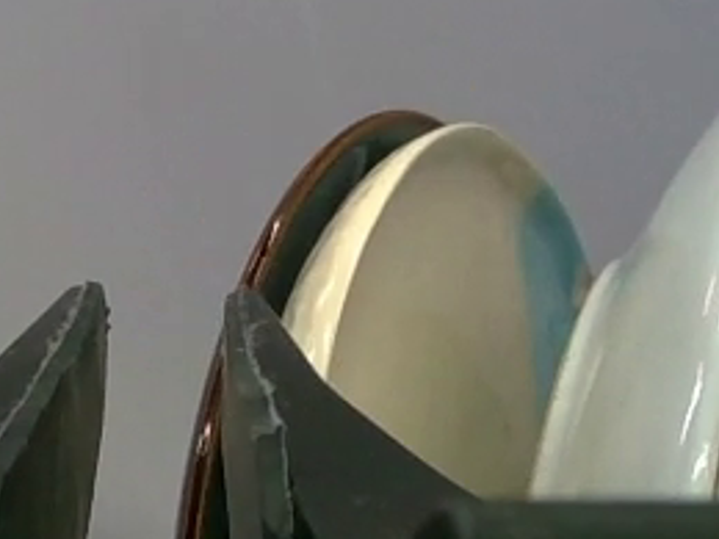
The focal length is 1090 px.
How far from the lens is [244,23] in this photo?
1.758ft

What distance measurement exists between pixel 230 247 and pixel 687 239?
44.6cm

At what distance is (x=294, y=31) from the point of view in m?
0.530

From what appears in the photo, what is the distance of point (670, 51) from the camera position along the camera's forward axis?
0.477 metres

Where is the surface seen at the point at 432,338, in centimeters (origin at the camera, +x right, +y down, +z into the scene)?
(1.5, 1.4, 23.7)

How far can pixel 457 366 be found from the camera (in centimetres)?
24.7

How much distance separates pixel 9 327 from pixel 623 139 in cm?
40.2

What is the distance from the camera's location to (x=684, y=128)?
490 mm

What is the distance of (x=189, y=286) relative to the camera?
62.3 centimetres

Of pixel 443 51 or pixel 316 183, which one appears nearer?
pixel 316 183

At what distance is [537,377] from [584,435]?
0.109 meters

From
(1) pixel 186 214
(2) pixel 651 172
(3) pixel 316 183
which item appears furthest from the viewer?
(1) pixel 186 214

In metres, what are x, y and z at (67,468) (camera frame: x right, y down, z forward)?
(-0.033, 0.022, 0.120)

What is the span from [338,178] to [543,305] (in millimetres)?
92

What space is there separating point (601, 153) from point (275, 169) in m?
0.165

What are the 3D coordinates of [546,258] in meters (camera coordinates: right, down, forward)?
(0.048, -0.003, 0.292)

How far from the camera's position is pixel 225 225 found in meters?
0.595

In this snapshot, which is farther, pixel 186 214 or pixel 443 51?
pixel 186 214

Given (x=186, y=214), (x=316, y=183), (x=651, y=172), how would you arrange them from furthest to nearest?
(x=186, y=214) → (x=651, y=172) → (x=316, y=183)

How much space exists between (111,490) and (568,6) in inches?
17.26

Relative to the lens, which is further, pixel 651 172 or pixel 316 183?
pixel 651 172

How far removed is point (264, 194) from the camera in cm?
57.8

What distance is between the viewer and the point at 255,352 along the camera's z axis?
0.119 meters
